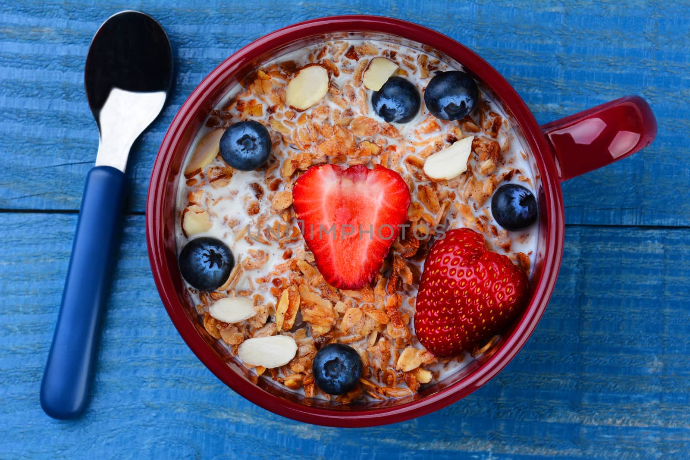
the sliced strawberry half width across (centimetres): 3.7
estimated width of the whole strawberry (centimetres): 3.4
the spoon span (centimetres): 14.0
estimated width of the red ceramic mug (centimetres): 12.0
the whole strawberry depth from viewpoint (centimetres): 22.4
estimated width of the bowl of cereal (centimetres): 12.6
